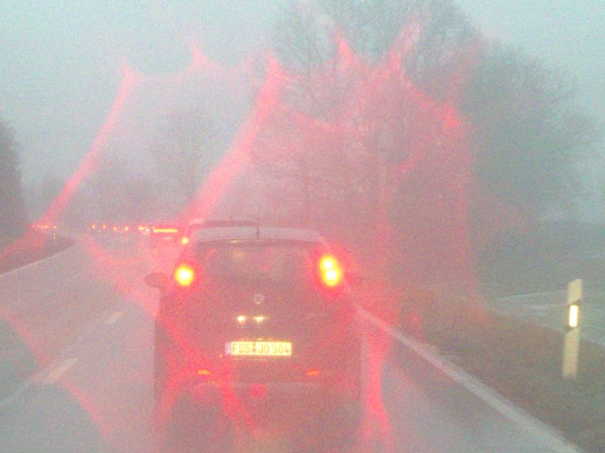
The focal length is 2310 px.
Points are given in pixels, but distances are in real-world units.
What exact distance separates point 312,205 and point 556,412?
436 centimetres

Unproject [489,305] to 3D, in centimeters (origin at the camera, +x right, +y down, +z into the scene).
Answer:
(168, 71, 2086)

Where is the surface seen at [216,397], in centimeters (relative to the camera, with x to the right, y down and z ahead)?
(-65, 129, 1748)

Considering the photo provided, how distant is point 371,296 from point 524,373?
377 cm

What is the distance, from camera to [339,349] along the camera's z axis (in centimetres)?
1752

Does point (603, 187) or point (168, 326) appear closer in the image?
point (168, 326)

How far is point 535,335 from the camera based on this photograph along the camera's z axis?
20.8 m

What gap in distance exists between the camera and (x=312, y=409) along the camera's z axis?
17.5m

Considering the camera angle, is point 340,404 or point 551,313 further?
point 551,313

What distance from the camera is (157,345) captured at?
17.4m

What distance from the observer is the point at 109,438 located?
1727 centimetres

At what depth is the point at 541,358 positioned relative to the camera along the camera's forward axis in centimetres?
2087

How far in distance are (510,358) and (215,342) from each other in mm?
4335

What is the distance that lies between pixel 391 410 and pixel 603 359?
3.87m

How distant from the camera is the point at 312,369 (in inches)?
690

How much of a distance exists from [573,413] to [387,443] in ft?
5.05

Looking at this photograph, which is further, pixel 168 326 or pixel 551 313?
pixel 551 313

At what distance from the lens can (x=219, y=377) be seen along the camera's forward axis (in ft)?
57.4

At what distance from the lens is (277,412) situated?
1744 cm

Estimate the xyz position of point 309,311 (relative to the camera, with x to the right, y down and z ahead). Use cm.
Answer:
(5, 64, 1751)

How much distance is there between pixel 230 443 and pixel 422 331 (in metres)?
1.68
